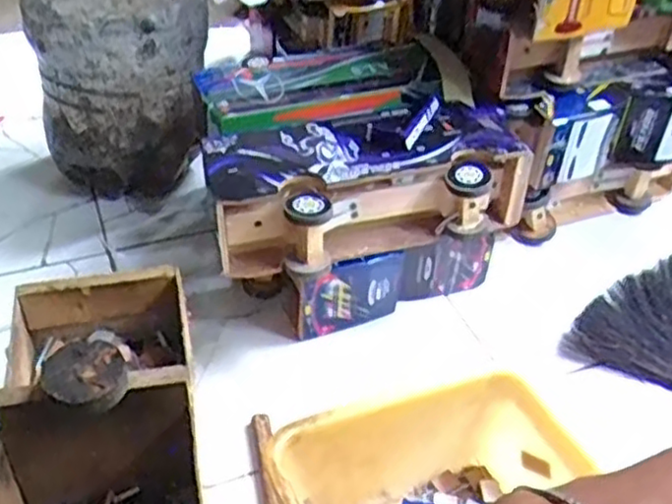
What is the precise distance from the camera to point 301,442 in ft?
2.10

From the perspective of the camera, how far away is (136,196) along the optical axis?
40.32 inches

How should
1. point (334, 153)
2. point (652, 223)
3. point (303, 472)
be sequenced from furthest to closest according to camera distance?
point (652, 223) → point (334, 153) → point (303, 472)

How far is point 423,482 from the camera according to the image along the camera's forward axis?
2.395ft

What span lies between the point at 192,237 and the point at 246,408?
0.864 feet

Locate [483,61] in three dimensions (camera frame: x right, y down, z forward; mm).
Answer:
(188, -243, 922)

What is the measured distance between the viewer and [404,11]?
3.540 ft

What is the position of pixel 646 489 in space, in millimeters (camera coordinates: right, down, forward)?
(143, 109, 335)

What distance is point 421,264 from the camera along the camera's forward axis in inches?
34.89

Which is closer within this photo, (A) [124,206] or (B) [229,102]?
(B) [229,102]

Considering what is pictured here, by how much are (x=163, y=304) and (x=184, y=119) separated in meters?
0.33

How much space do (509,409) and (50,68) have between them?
69.1 cm

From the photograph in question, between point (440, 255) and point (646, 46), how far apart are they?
1.240ft

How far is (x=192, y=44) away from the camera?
91.0 cm

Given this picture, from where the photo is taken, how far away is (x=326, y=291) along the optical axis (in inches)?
32.69

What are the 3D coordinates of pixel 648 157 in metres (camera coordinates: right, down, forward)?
(0.439, -0.133, 1.024)

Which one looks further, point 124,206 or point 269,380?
point 124,206

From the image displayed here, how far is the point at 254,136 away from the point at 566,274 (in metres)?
0.58

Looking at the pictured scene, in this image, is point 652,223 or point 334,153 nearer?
point 334,153

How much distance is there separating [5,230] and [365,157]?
533 mm

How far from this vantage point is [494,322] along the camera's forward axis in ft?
3.21

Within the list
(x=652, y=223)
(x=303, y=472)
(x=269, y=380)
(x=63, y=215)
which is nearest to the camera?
(x=303, y=472)

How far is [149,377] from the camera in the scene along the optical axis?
0.56 metres
